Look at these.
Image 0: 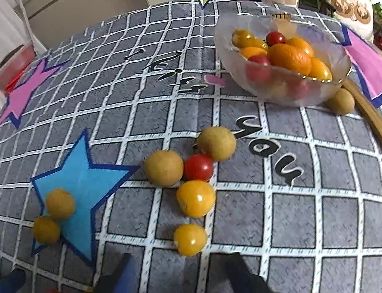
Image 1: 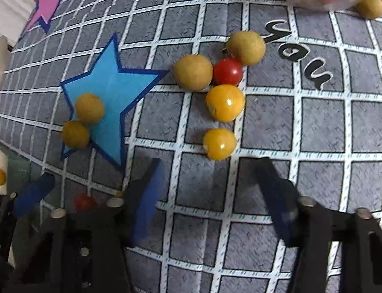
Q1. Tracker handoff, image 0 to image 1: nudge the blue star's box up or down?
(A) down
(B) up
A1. B

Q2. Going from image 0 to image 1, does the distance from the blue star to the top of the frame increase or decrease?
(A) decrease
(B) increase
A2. A

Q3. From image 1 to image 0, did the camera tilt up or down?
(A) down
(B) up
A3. B

